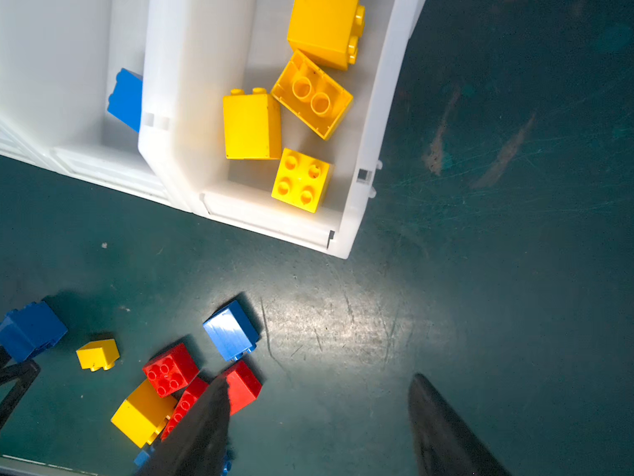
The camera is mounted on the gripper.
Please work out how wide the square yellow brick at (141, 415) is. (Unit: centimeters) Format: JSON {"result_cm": 4.2}
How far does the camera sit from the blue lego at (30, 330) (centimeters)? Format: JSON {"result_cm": 26.7}
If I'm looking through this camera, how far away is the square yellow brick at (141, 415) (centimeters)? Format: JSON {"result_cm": 25.8}
